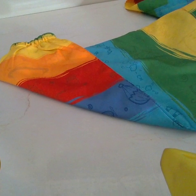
Q1. How far off are the gripper fingertips from the sleeve cuff at pixel (33, 44)? In centimetres, please. Tell me briefly.
A1. The sleeve cuff at pixel (33, 44) is located 22.6 cm from the end effector's fingertips.

